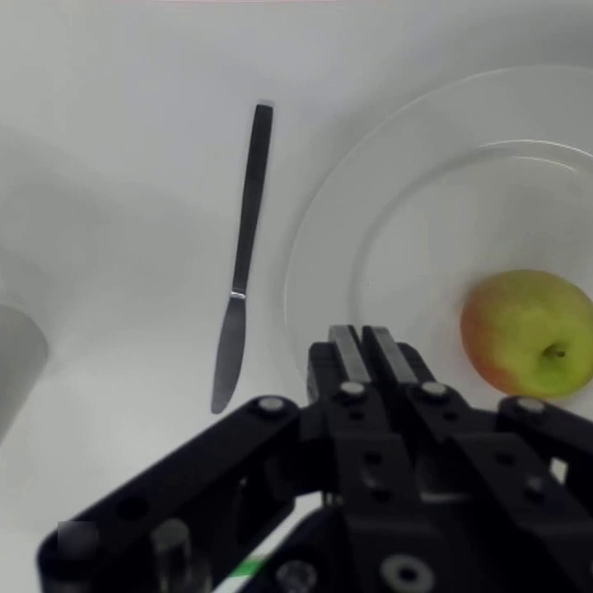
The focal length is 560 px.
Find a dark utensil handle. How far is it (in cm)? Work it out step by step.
Position in the image: (262, 114)
Edges: (237, 292), (265, 104)
Span in the image = sqrt((265 - 237)^2 + (292 - 104)^2) = 190 px
True span: about 11.4 cm
Depth = focal length * true span / span in the image = 560 * 11.4 / 190 = 33.6 cm
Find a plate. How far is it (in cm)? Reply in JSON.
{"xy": [543, 170], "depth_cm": 31.3}
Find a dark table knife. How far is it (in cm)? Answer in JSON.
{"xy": [233, 330], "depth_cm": 36.7}
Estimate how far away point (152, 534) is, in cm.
8.5
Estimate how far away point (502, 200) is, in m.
0.32
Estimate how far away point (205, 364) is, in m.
0.38
